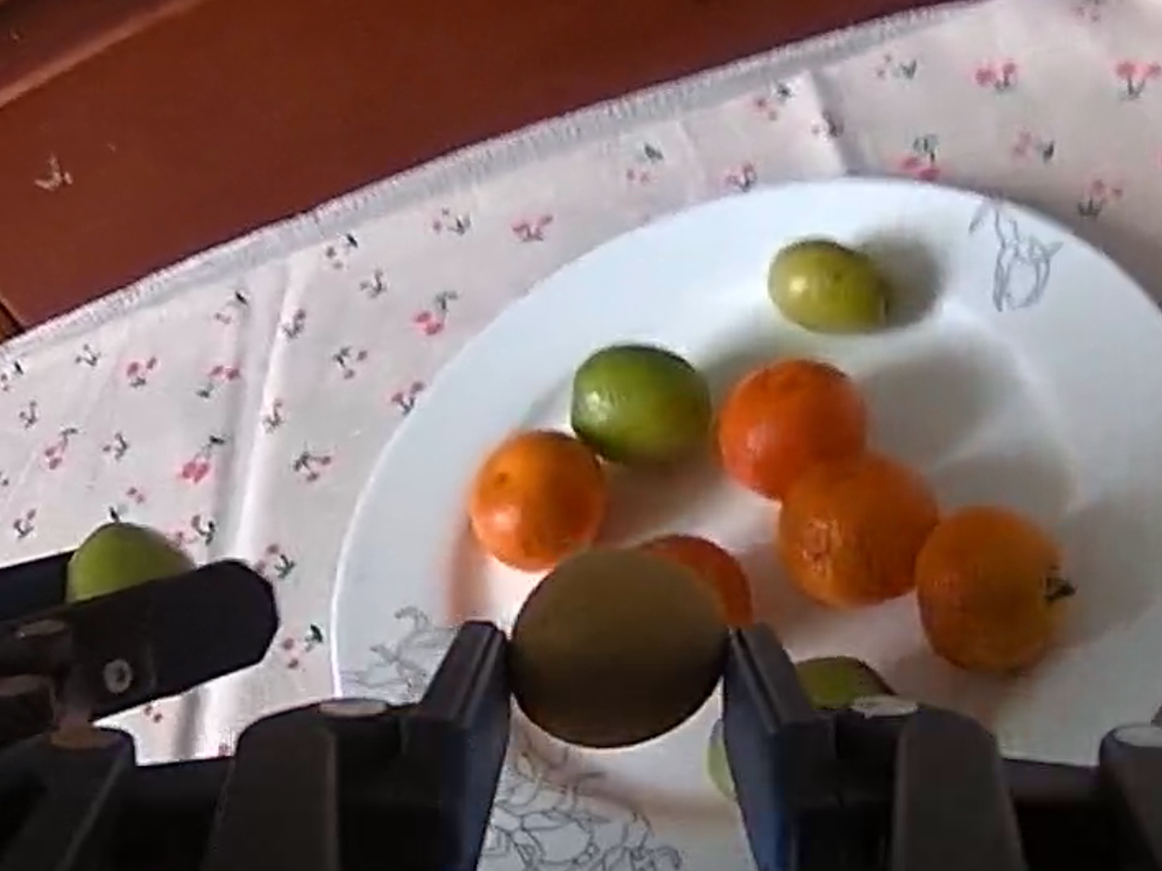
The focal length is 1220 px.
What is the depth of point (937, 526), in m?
0.228
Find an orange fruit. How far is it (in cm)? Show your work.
Pixel: (858, 518)
Edge pixels: (826, 604), (879, 457)
Apparent span = √((879 - 826)² + (604 - 457)²) = 156 px
Actual span ≈ 3.1 cm
Depth = focal length · actual span / apparent span = 1220 · 3.1 / 156 = 24.2 cm
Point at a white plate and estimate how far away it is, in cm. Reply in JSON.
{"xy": [1041, 391], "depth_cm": 26.7}
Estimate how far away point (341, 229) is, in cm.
41.9
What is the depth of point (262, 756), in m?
0.085
